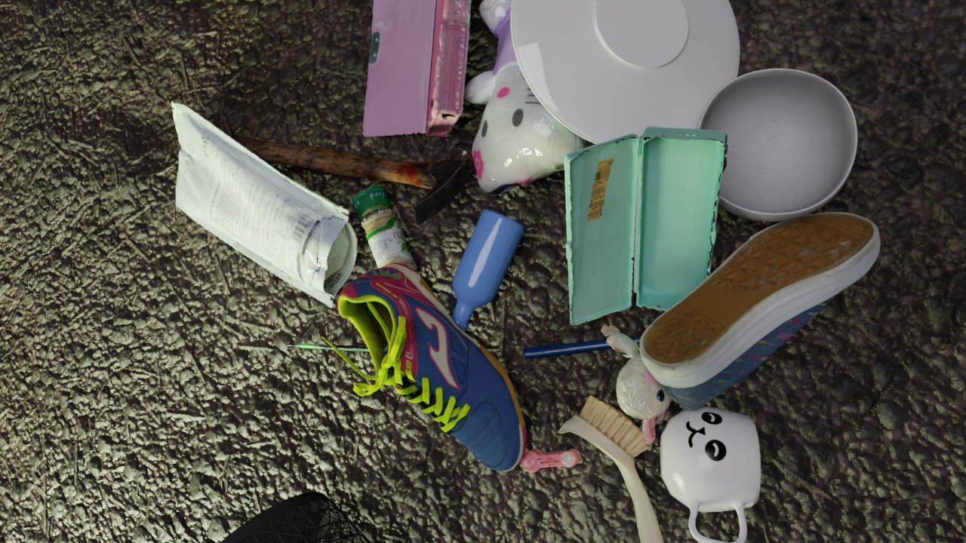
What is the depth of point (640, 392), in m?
0.60
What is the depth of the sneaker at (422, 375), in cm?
67.8
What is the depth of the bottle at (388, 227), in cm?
75.3
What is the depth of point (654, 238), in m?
0.58
